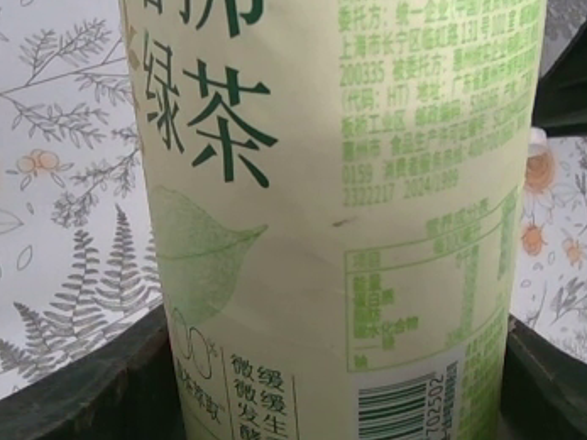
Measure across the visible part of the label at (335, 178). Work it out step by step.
Real size ≈ 4.8 cm
Edges: (146, 178), (521, 178)
Size in pixels = 521 - 146 = 375 px
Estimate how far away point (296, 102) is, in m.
0.067
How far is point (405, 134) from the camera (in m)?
0.070
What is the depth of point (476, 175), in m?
0.077
